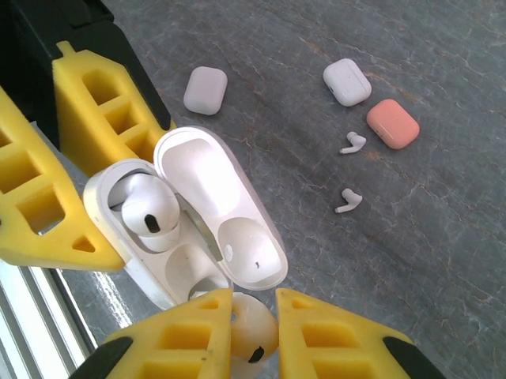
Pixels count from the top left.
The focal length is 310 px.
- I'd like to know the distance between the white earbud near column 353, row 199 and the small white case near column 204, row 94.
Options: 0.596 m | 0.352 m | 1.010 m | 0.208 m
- 0.208 m
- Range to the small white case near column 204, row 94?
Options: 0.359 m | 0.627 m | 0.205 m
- 0.359 m
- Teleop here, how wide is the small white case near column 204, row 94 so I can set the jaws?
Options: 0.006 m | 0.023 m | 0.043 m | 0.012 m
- 0.043 m
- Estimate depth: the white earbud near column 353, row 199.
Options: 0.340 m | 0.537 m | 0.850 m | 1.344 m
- 0.340 m
